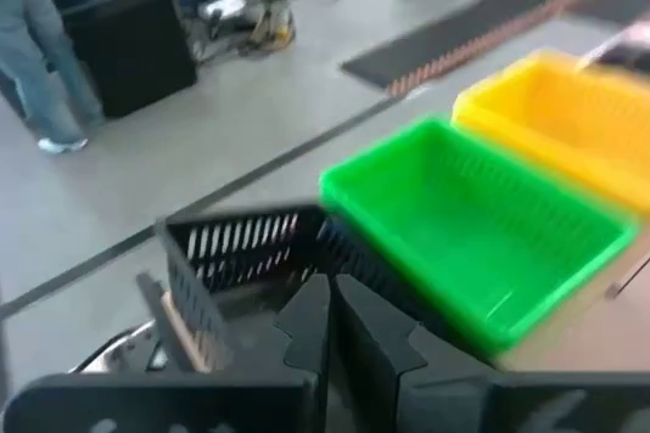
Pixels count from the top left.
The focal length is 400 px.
(1) The green basket seen at 496,239 would vanish from the frame earliest under a pan in which direction, right or left?
Solution: left
(2) Measuring x from the photo's centre, increasing to the left, is the yellow basket seen at 590,122's horizontal error negative or positive?
Solution: negative
